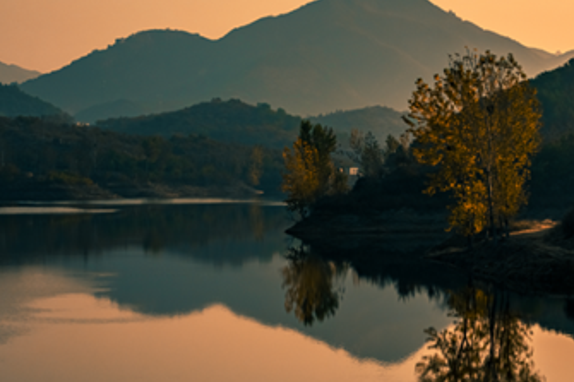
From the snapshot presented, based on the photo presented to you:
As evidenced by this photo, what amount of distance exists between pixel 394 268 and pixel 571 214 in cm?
1330

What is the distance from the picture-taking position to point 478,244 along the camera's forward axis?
76.8m

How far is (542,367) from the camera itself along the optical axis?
38.4 meters

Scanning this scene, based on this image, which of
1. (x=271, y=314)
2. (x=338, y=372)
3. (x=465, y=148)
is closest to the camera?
(x=338, y=372)

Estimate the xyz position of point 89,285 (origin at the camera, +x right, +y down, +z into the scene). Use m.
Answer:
(-13.17, 6.31, 68.58)

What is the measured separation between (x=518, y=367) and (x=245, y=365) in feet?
34.2

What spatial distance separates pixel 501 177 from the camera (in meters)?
71.5

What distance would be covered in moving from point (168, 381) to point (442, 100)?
3848 cm

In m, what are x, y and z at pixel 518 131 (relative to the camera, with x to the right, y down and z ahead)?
(15.63, -4.04, 70.12)

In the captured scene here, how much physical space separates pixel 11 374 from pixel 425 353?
53.8ft

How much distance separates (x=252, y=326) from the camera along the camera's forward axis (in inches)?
2020

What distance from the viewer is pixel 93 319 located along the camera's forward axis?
2083 inches

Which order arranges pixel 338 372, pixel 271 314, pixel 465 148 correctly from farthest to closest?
pixel 465 148 → pixel 271 314 → pixel 338 372

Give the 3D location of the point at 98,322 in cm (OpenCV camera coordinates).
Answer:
(-951, 666, 5174)

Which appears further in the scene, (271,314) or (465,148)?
(465,148)

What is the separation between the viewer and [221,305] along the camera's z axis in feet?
194

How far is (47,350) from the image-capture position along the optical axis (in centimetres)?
4338

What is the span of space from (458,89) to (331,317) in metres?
23.2

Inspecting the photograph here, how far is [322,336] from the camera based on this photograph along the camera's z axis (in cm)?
4772

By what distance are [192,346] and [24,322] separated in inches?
430

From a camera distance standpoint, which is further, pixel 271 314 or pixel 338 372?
pixel 271 314

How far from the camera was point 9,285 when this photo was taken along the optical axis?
67967 millimetres
